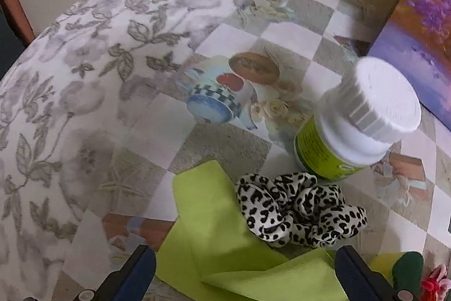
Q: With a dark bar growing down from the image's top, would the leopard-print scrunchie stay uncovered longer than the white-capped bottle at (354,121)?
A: yes
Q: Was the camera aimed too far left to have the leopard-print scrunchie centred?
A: yes
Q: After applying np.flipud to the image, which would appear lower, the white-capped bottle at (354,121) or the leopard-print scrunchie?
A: the white-capped bottle
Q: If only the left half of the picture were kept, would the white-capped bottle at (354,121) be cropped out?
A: yes
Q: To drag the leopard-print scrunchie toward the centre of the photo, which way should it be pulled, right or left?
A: left
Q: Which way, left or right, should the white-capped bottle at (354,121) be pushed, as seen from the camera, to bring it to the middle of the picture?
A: left
